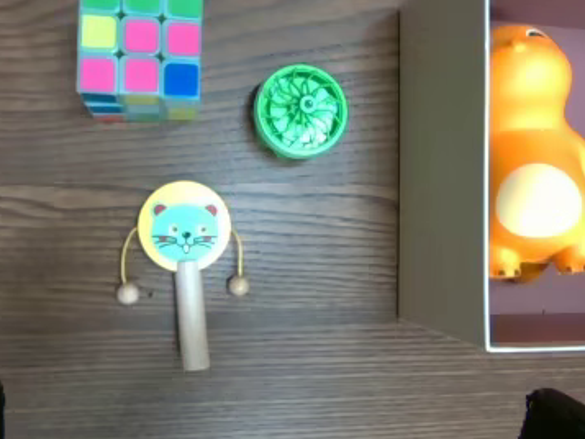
Question: If the photo were mistakenly rotated 180 degrees and then flipped top-to-bottom, which side of centre would the colourful puzzle cube at (138,84) be on, left or right? Return JSON.
Answer: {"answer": "right"}

Question: If air were blown at the colourful puzzle cube at (138,84) from the outside inward toward the photo's middle, which way would the colourful puzzle cube at (138,84) be pushed, right or left? Return JSON.
Answer: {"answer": "right"}

Question: If the image were flipped top to bottom before planning, on which side, left or right, would the orange toy at (546,167) appear? Return JSON.
Answer: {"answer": "right"}

Question: If the wrist turned the camera toward the orange toy at (546,167), would it be turning right or left? Return JSON.
Answer: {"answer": "right"}

